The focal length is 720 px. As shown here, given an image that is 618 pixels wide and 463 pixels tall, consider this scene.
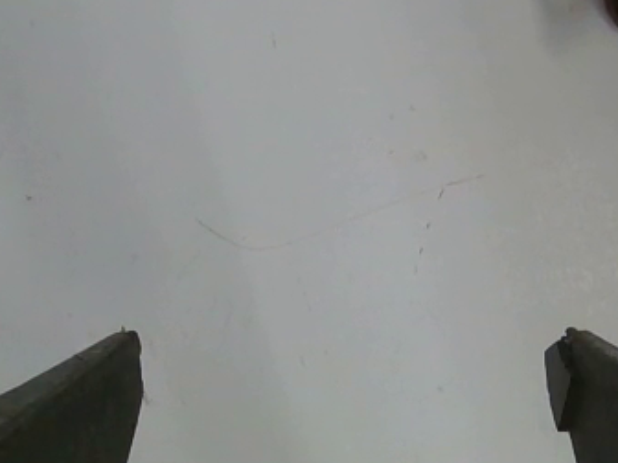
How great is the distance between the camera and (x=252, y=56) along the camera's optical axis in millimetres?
404

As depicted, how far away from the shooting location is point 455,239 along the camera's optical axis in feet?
1.35

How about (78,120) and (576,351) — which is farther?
(78,120)

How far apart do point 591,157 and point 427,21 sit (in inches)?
4.83

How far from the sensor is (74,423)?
0.377 ft

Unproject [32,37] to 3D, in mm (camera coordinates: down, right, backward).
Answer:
(-105, -149, -402)

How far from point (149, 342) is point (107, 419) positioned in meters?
0.29

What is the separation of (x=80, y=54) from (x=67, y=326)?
0.15m

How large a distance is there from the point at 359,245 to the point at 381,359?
0.222 feet

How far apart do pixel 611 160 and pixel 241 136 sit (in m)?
0.21

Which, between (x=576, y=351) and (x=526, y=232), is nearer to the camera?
(x=576, y=351)

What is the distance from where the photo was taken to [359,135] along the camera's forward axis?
1.335 feet

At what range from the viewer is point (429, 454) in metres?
0.42

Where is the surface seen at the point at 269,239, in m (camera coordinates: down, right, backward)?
(0.005, -0.022, -0.410)

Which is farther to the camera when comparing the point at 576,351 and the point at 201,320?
the point at 201,320

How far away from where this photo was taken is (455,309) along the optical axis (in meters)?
0.41

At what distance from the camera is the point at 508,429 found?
0.42 m

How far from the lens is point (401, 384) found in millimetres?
415

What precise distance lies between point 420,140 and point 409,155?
0.034 feet

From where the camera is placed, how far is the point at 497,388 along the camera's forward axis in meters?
0.42

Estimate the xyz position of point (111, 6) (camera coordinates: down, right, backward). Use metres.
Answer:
(-0.122, -0.107, -0.402)
